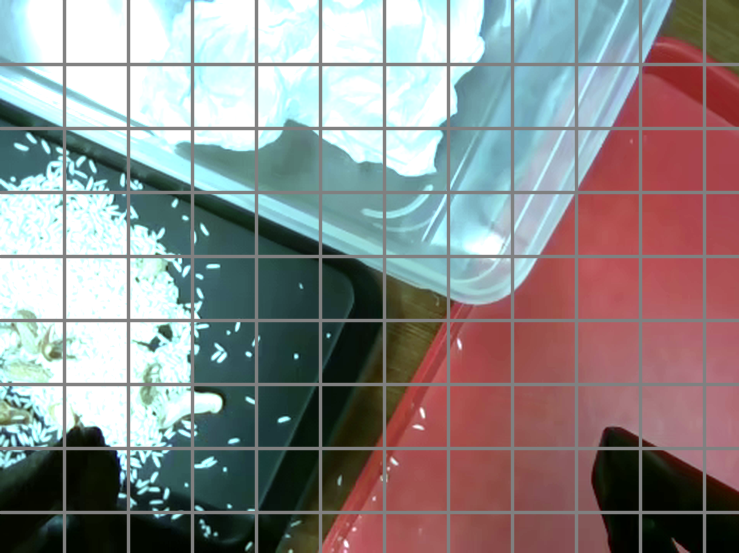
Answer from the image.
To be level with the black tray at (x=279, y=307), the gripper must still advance 15.8 cm.
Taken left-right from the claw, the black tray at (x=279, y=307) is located 4.0 cm left.
